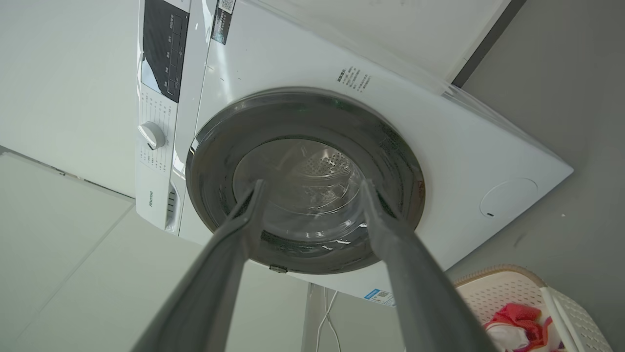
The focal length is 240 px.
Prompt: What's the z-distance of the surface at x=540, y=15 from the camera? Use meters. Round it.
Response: About 0.67 m.

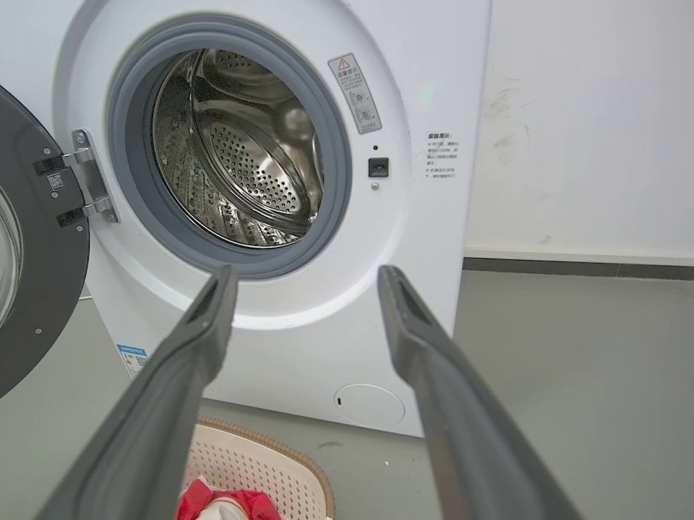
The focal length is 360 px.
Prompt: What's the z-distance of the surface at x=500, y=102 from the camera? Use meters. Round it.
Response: About 0.87 m.

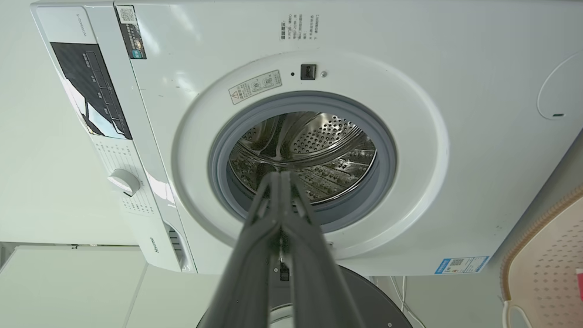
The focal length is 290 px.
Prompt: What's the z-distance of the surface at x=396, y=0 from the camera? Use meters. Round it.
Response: About 0.35 m.

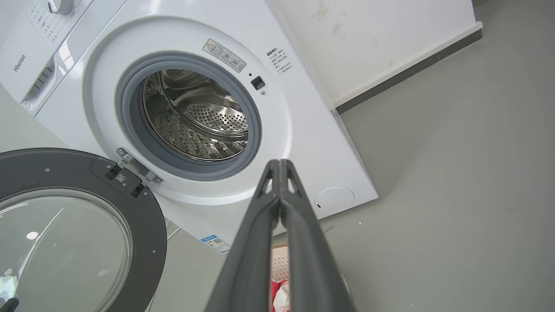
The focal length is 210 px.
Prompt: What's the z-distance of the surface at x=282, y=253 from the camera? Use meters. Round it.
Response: About 0.55 m.

